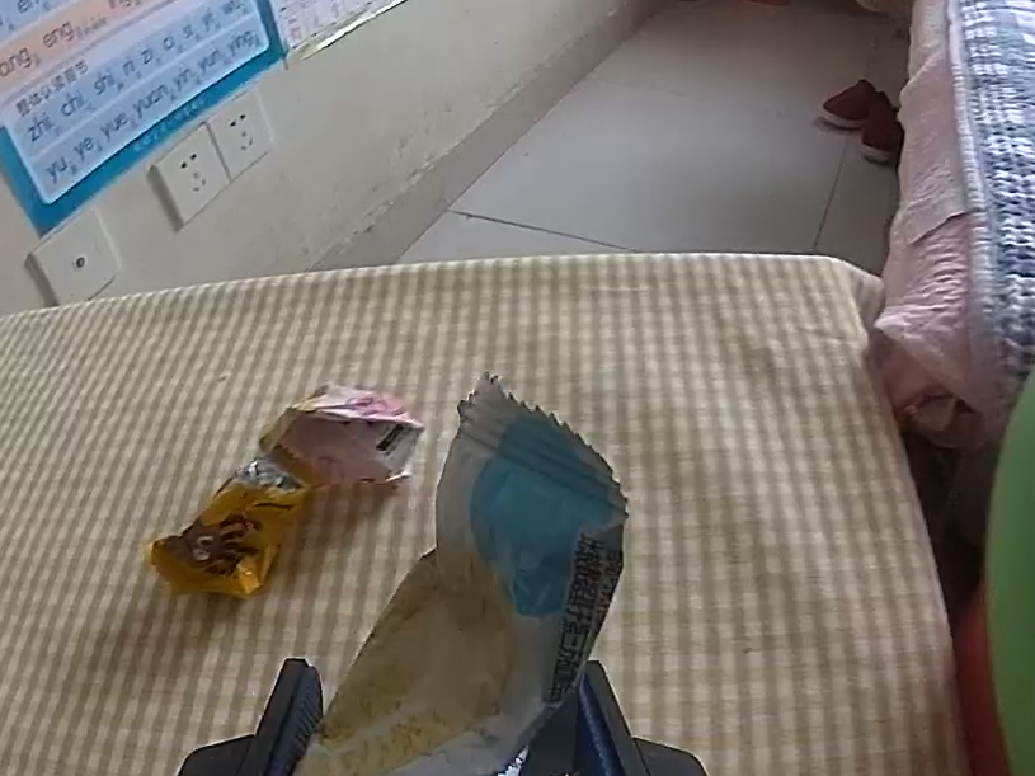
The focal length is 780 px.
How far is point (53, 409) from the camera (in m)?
0.411
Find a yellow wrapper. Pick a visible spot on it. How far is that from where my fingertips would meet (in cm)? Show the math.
Where the fingertips would meet: pixel (444, 711), depth: about 12.9 cm
Yellow wrapper: pixel (235, 535), depth: about 30.6 cm
Forward = object depth - fingertip depth = 30.6 - 12.9 = 17.7 cm
Right of the fingertips: about -8.2 cm
Down from the fingertips: about -2.1 cm
Distance = sqrt(forward^2 + right^2 + down^2) = sqrt(17.7^2 + (-8.2)^2 + (-2.1)^2) = 19.6 cm
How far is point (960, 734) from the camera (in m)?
0.222
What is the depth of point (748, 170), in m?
1.230
